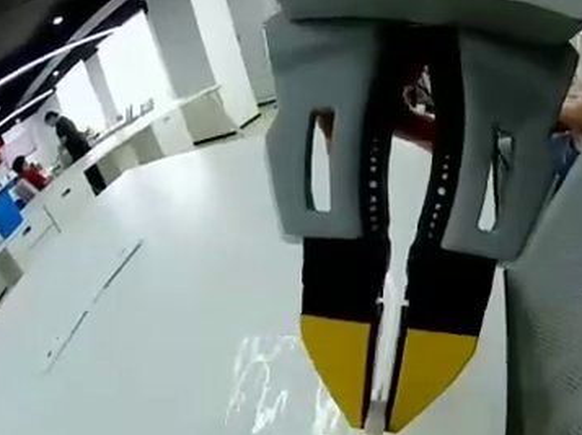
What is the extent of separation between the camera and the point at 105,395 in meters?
0.322

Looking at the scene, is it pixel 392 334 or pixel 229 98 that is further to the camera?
pixel 229 98

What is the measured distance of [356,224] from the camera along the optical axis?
0.319ft

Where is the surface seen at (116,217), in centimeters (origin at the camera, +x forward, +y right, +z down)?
(82.3, -45.8, -2.0)

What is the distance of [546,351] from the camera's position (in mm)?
182

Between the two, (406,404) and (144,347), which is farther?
(144,347)

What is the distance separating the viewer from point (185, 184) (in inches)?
31.32

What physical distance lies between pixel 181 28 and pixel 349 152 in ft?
15.523

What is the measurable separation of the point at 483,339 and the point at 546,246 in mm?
98

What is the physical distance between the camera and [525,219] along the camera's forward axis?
0.260 feet

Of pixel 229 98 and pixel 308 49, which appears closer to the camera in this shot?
pixel 308 49

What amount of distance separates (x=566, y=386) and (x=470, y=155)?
0.610ft

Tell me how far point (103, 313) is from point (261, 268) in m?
0.276

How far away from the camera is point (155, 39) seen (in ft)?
13.386

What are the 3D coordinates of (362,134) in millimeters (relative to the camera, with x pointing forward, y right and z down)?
(90, 18, -23)

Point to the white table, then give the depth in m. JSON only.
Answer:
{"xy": [113, 414], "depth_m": 0.294}

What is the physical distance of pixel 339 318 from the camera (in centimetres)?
10.4

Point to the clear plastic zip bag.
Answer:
(266, 396)

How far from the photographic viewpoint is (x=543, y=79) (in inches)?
2.64
